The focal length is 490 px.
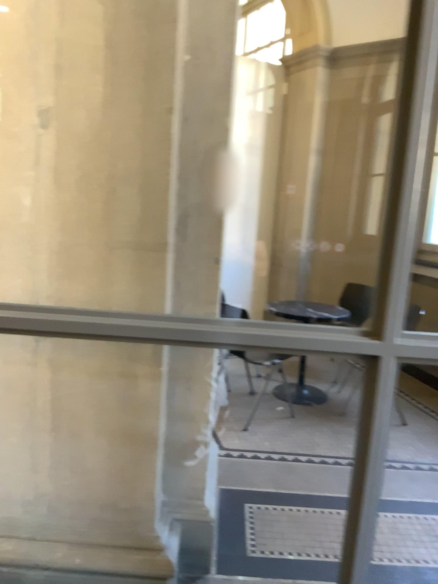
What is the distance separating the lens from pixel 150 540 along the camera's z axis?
181 centimetres

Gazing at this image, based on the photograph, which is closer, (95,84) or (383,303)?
(383,303)

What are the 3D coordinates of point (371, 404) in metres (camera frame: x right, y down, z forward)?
(0.40, 0.30, 1.29)

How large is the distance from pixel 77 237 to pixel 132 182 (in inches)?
10.4

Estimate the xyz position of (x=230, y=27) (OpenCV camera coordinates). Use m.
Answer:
(0.04, -0.92, 1.71)

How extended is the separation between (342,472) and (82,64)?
8.10 feet

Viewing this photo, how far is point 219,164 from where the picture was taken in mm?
1787

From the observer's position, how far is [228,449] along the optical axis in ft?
9.96

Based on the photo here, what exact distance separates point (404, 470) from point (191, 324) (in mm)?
2214

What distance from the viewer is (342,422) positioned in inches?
138

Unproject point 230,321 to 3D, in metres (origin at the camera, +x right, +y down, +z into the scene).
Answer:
(0.03, 0.08, 1.32)

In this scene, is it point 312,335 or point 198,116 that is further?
point 198,116

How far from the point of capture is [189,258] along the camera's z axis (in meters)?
1.87

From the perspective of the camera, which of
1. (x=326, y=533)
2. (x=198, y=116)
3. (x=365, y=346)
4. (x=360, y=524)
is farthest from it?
(x=326, y=533)

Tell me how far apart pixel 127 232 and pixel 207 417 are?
2.62 ft

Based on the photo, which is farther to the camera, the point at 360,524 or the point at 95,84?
the point at 95,84

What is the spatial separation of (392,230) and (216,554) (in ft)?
5.27

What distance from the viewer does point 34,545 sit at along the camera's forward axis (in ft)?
5.94

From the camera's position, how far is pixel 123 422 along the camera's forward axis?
5.84 ft

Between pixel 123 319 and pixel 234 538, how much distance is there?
4.74 feet

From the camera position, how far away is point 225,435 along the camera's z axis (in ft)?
10.5

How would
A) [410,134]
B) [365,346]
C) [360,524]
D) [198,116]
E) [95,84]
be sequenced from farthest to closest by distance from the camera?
[198,116] > [95,84] > [360,524] > [365,346] > [410,134]

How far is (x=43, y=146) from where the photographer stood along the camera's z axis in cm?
162
